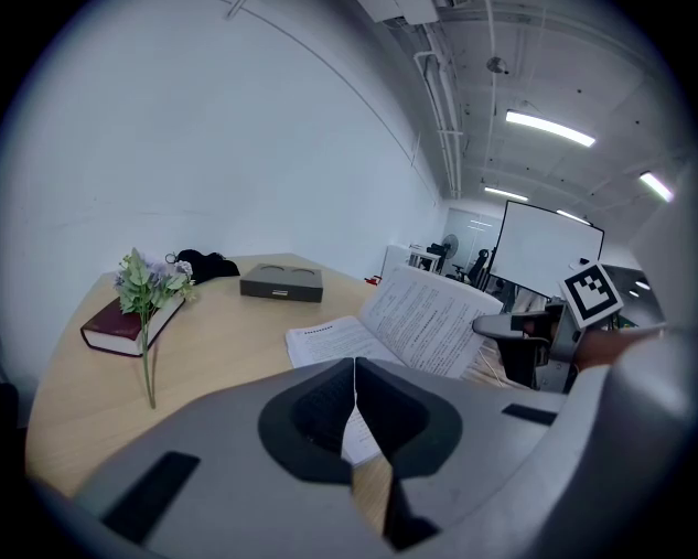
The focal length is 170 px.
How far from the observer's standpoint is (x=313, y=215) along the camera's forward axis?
1125 millimetres

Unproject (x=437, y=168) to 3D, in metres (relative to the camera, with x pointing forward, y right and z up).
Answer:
(3.201, 2.069, 2.629)

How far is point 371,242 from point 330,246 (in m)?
0.688

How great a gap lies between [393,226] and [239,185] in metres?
1.972

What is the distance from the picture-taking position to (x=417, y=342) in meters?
0.269

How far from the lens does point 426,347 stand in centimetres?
25.3

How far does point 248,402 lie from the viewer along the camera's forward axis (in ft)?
0.175

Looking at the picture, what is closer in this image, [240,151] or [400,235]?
[240,151]

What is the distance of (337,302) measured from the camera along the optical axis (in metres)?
0.514

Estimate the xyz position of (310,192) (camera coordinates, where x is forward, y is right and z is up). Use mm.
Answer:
(1029, -261, 587)

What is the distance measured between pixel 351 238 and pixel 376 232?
0.499 meters

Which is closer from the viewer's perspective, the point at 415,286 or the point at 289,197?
the point at 415,286

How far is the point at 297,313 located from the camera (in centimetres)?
41.0

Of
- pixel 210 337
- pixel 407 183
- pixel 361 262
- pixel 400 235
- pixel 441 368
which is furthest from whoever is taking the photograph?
pixel 400 235

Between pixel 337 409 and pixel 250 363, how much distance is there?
0.754 ft

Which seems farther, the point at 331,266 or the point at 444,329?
the point at 331,266

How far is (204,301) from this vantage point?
0.356m

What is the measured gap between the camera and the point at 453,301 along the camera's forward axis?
0.830 ft

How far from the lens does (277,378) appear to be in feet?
0.244

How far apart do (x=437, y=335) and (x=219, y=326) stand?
42.0 centimetres

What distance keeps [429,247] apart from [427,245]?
0.185 meters

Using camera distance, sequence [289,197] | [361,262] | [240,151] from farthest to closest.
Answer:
1. [361,262]
2. [289,197]
3. [240,151]

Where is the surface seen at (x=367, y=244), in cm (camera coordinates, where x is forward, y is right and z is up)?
(184.9, 21.2, 40.1)
